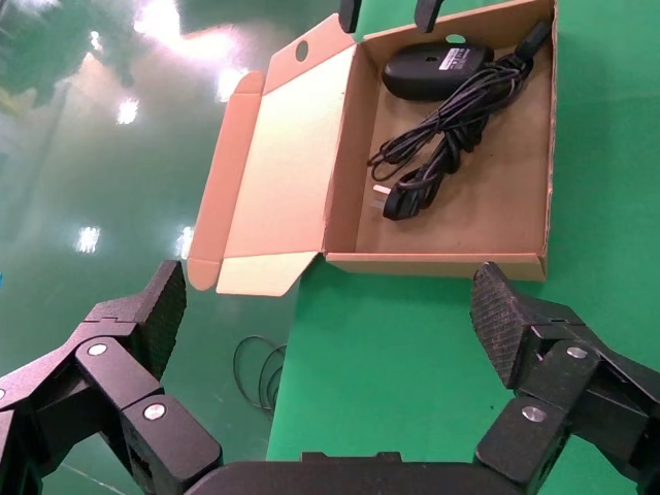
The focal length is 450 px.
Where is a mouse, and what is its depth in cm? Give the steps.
Position in the image: (434, 70)
Endpoints: (436, 100), (438, 42)
Apparent size = √((438 - 436)² + (100 - 42)²) = 58 px
True size ≈ 5.7 cm
Depth = focal length · true size / apparent size = 450 · 5.7 / 58 = 44.2 cm
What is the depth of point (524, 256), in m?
0.324
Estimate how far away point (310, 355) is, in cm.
44.1
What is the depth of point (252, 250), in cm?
50.9
